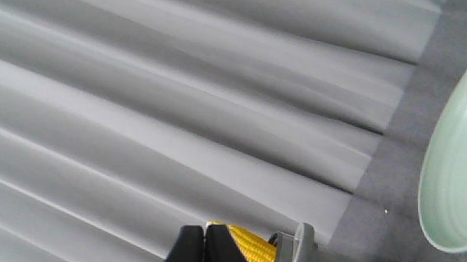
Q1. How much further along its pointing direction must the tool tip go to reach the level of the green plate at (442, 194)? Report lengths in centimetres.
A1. Around 24.0 cm.

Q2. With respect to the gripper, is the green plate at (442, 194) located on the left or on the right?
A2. Right.

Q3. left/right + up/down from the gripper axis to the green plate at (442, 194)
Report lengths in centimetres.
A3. Right by 22.5 cm; down by 10.3 cm.

